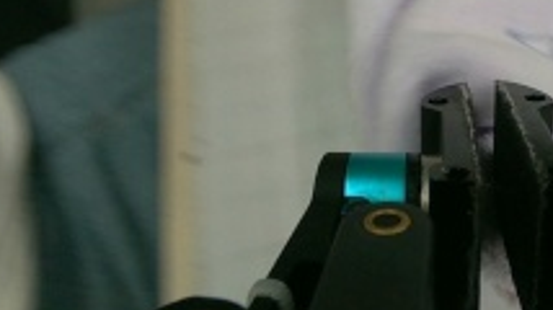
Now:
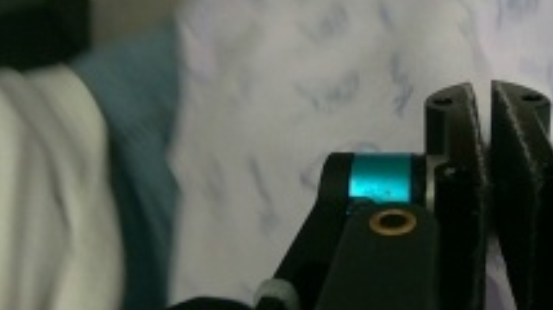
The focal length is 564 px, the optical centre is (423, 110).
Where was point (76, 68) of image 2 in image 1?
[4, 65]
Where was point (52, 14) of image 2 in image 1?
out of view
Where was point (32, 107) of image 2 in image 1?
out of view
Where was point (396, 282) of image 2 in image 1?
on the gripper
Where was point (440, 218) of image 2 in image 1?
on the gripper
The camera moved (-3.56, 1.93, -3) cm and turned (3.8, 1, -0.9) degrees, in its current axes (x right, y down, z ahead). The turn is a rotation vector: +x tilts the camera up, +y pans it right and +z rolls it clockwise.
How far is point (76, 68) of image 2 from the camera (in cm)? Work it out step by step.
Match in image 1: (4, 65)
Lens distortion: small
Without the rotation = (4, 65) rotated by (-3.8, -1, 0.9) degrees = (-9, 95)
Disparity in x = -9 - 76 = -85 px
Pixels from centre = -9 - 423 = -432 px
Depth = (focal length * move right - pixels from centre * move ahead) / disparity = (564 * (-3.56) - (-432) * (-3)) / (-85) = (-2007.84 - 1296) / (-85) = -3303.84 / (-85) = 38.9 cm
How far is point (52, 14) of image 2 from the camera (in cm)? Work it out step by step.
Match in image 1: out of view, so can't triangulate
Depth by eye ~ 101.7 cm
